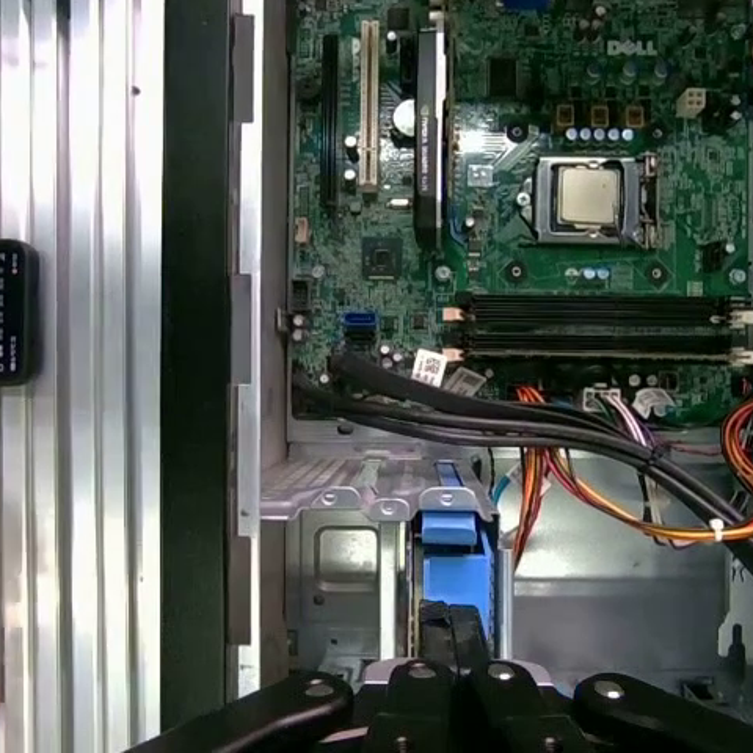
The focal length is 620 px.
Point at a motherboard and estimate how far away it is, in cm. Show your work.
Position in the image: (523, 196)
Opposite edges: (292, 212), (750, 212)
Size in the image = 750 - 292 = 458 px
Physical size ≈ 24.5 cm
Distance = focal length × physical size / size in the image = 620 × 24.5 / 458 = 33.2 cm
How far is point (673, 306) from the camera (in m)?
0.322
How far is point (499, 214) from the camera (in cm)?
32.9
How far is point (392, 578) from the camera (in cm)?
19.3
